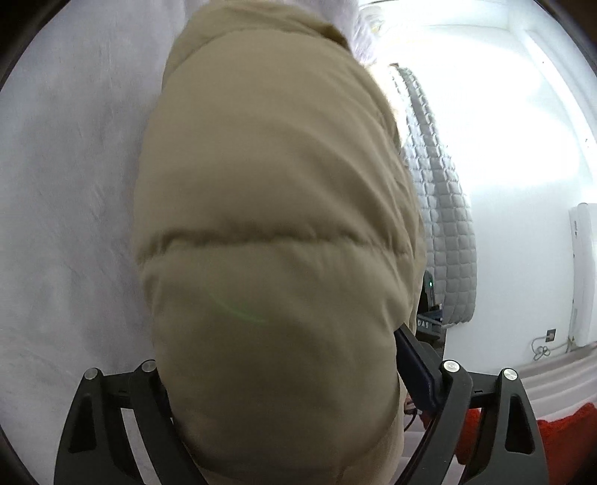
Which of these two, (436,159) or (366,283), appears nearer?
(366,283)

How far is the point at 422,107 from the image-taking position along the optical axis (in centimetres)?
104.9

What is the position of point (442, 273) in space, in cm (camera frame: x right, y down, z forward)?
(73.9, 9.4, 104.8)

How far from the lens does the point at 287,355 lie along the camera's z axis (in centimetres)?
6.1

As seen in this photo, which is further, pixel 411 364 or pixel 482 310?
pixel 482 310

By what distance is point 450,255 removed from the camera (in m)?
1.033

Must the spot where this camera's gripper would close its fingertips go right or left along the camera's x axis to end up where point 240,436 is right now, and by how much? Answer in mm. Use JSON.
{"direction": "left", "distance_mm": 19}

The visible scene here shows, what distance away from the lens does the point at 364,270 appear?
7.2 cm

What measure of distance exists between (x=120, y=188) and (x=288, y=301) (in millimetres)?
138

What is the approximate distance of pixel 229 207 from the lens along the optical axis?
0.060 metres

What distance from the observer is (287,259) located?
0.208 ft

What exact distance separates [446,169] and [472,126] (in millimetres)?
421

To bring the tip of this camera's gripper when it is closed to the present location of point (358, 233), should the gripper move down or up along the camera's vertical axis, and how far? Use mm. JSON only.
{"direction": "up", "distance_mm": 42}

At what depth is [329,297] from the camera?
0.067 metres

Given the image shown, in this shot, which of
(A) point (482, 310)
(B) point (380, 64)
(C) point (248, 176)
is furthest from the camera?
(A) point (482, 310)

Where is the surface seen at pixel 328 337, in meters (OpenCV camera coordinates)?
(0.008, 0.024, 0.065)

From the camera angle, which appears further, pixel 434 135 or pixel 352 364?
pixel 434 135

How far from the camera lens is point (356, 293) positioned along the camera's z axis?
71mm

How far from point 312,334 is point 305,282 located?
15 mm

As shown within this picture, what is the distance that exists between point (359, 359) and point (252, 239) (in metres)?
0.051

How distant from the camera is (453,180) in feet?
3.329

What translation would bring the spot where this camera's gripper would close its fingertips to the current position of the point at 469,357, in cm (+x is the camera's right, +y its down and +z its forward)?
(107.0, 61.3, 94.3)

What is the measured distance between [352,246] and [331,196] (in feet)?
0.056

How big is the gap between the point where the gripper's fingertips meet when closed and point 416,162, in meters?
1.257

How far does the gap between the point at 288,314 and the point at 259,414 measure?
0.033 m

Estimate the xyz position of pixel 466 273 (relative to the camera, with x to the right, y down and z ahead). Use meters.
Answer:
(0.885, 0.098, 1.013)

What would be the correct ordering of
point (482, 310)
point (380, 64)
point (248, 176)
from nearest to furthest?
point (248, 176)
point (380, 64)
point (482, 310)
